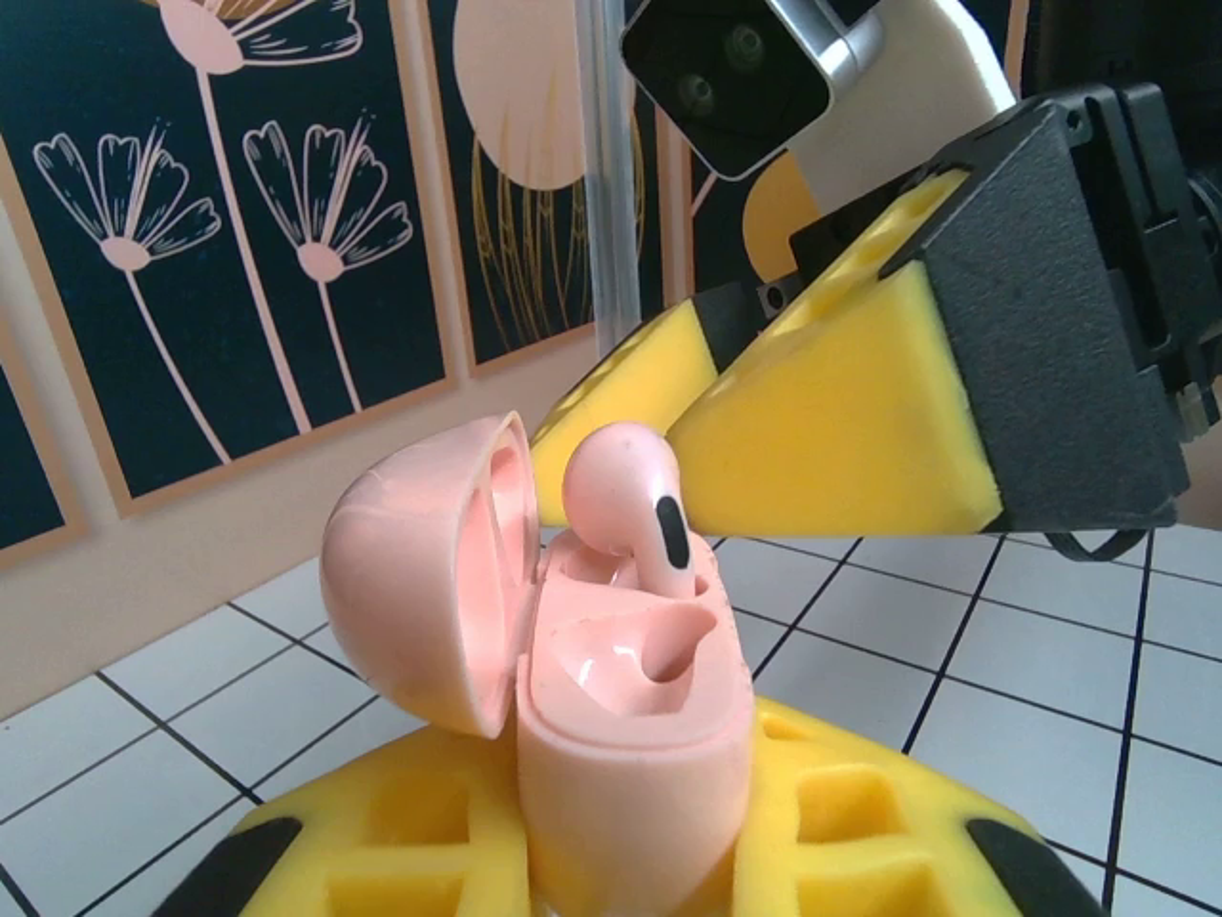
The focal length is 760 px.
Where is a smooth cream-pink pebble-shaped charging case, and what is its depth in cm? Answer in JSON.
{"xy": [447, 610], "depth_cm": 6.1}
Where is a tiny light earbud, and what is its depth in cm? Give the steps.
Location: (621, 476)
Opposite edges: (570, 523), (681, 505)
Apparent size = √((681 − 570)² + (523 − 505)²) = 112 px
Real size ≈ 1.2 cm
Depth = focal length × real size / apparent size = 760 × 1.2 / 112 = 8.1 cm
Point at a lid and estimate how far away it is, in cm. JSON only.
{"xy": [430, 543], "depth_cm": 6.2}
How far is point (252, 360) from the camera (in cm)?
59.3
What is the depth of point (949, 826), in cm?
6.1
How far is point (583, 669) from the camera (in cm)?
6.9
